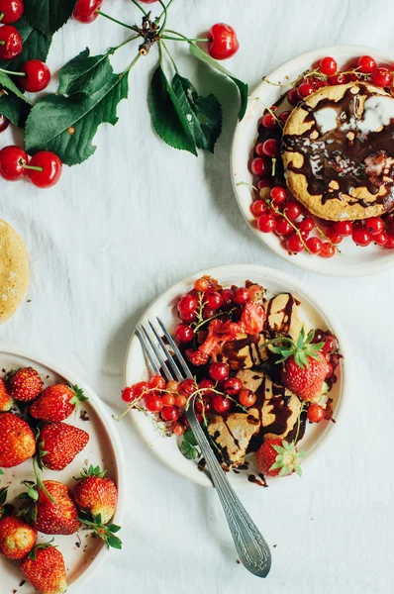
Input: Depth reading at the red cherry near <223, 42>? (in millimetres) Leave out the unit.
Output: 596
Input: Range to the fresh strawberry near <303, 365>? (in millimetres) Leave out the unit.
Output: 585
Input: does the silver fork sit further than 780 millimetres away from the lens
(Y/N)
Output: N
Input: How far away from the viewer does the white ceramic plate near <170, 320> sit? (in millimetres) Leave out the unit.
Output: 612
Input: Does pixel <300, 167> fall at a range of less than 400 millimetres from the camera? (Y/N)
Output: N
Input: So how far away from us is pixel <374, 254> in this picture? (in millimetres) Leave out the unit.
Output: 605
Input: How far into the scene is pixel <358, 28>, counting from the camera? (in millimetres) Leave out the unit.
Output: 610
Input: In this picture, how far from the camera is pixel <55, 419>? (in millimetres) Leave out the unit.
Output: 599
